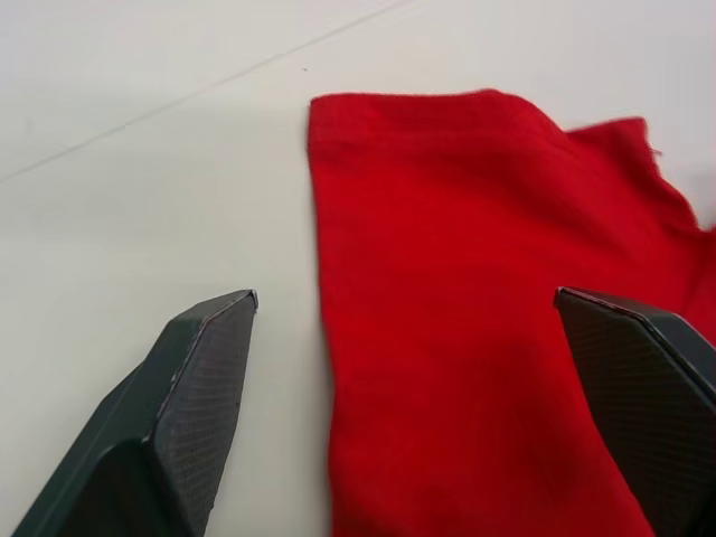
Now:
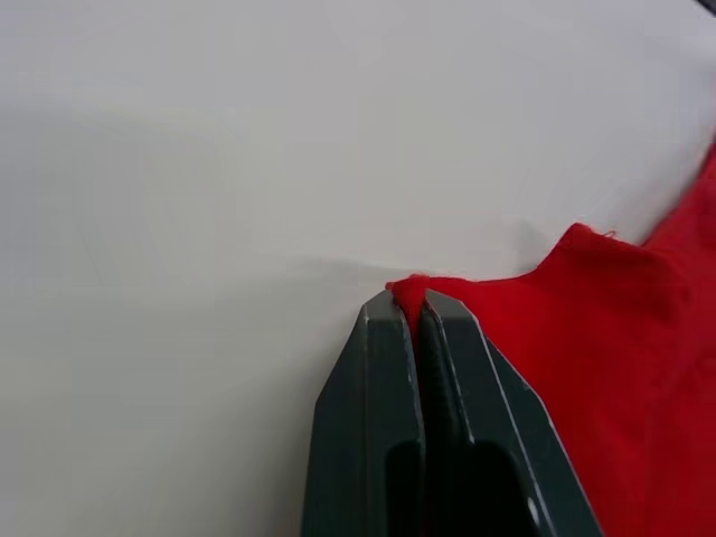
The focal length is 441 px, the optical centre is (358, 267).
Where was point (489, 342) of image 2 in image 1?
on the gripper
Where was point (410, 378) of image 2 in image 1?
on the gripper
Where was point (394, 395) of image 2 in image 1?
on the gripper
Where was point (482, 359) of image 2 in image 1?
on the gripper
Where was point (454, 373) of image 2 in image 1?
on the gripper
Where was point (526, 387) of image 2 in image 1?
on the gripper
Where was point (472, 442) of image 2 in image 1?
on the gripper
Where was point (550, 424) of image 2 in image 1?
on the gripper
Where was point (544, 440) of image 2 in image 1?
on the gripper
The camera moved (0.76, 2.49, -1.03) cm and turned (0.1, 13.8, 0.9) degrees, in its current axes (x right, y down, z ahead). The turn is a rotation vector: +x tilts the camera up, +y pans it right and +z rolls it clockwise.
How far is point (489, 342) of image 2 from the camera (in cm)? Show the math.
Same point in image 1: it moves with the camera, so can't triangulate
Depth ≈ 7.0 cm
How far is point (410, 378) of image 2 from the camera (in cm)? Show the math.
Same point in image 1: it moves with the camera, so can't triangulate
Depth ≈ 6.3 cm
